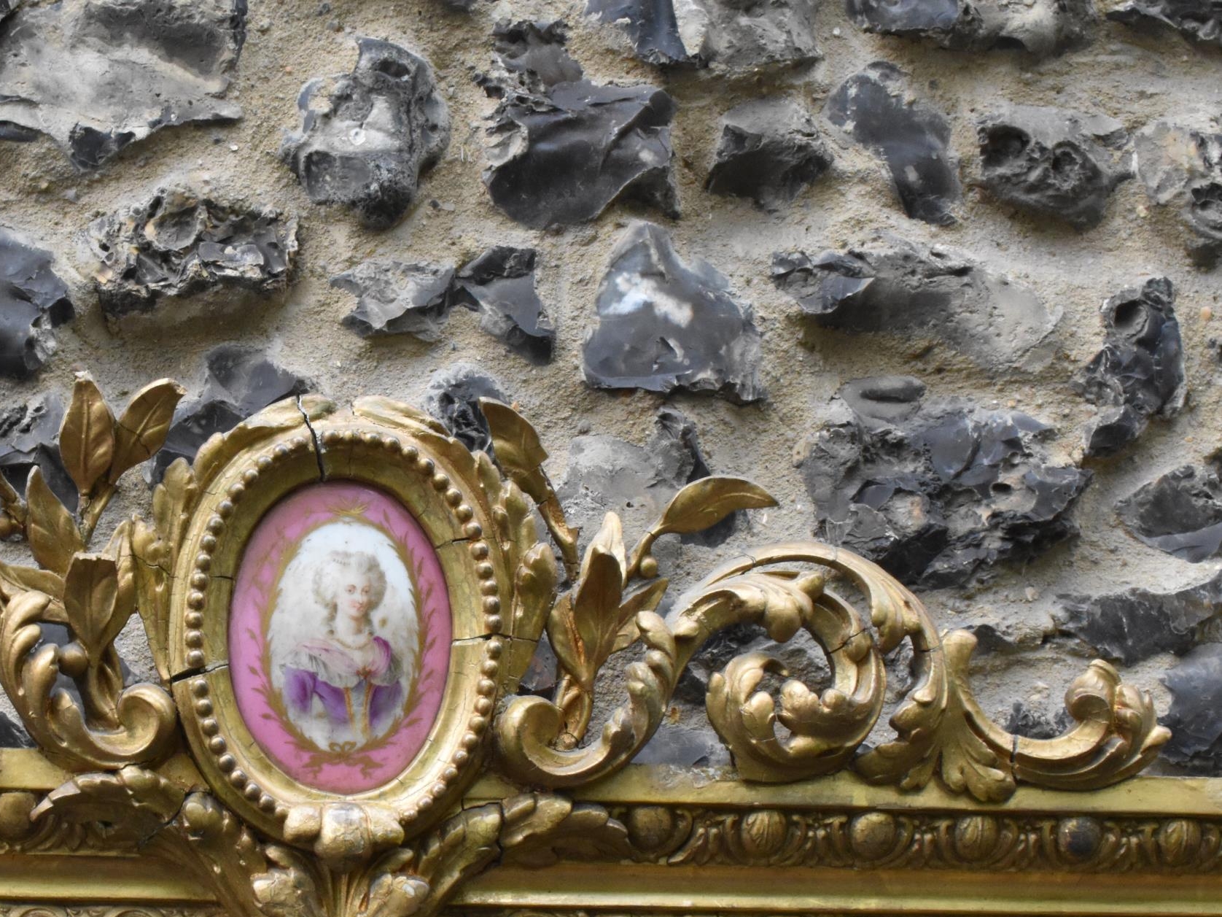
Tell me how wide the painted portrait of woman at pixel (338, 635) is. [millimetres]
Around 89 millimetres

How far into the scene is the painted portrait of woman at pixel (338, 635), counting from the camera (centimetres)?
Around 117.2 centimetres

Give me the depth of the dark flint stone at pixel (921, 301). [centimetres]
Around 130.1 centimetres

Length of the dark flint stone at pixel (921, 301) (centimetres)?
Around 13.1 centimetres

